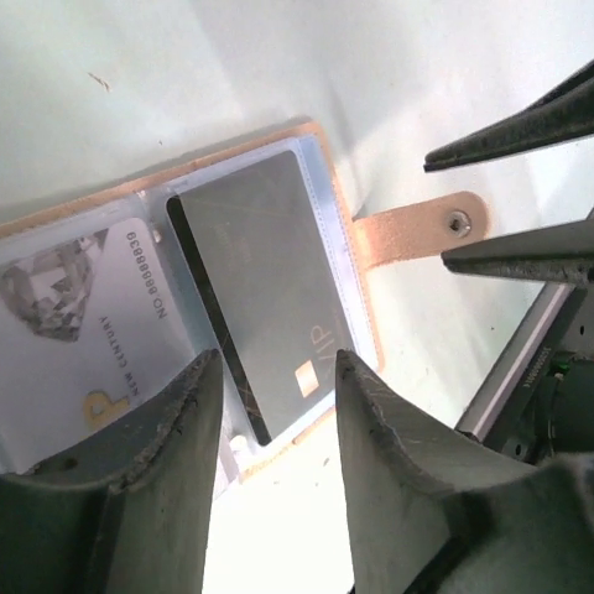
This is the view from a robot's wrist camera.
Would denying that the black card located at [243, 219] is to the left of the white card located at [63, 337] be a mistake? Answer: no
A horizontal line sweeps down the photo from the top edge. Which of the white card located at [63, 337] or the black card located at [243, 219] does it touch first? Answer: the black card
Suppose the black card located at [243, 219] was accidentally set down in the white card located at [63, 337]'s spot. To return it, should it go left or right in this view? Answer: right
